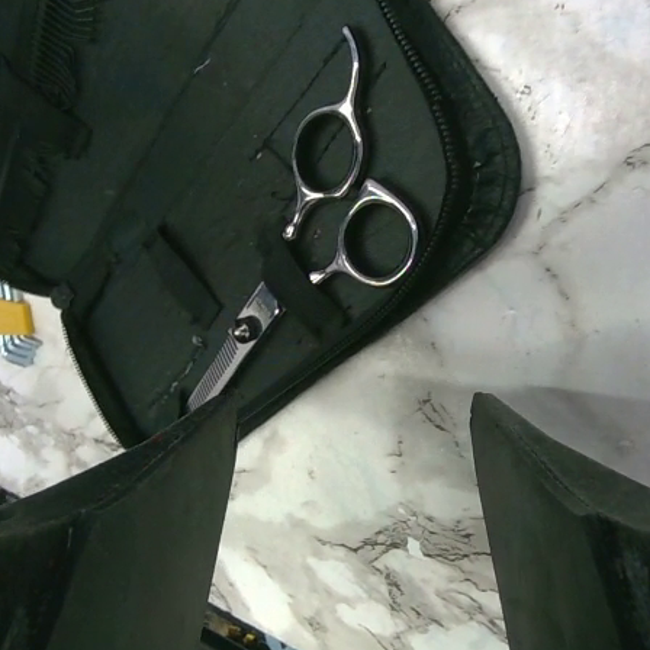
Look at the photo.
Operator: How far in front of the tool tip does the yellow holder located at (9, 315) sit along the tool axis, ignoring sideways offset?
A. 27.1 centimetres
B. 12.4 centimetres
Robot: B
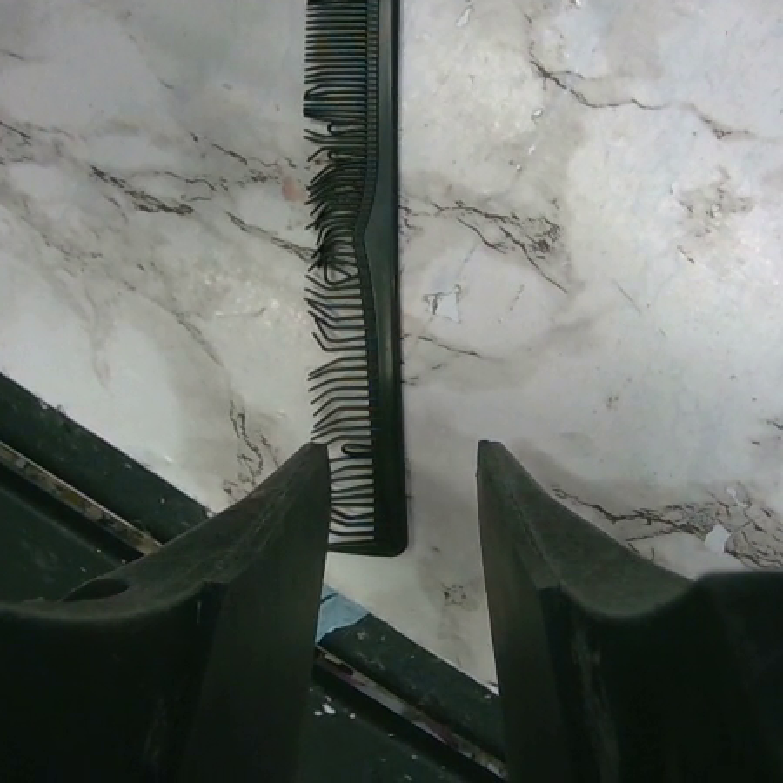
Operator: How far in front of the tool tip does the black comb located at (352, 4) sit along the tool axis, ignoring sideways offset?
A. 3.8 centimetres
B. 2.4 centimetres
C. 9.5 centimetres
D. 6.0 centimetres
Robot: C
